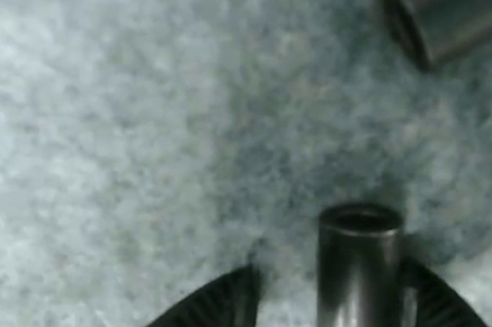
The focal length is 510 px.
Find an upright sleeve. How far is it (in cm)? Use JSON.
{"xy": [360, 290], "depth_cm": 10.7}
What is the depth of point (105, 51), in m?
0.096
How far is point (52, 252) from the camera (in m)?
0.111
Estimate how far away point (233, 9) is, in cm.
9.5
